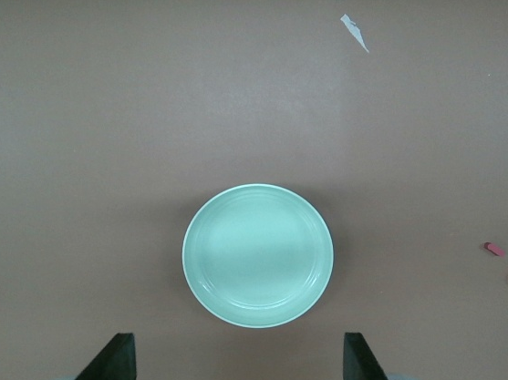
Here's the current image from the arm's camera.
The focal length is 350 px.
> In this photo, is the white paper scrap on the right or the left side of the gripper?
Right.
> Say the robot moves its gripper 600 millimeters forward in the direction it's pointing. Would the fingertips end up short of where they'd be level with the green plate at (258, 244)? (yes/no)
No.
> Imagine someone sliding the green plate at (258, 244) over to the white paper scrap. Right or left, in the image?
Right.
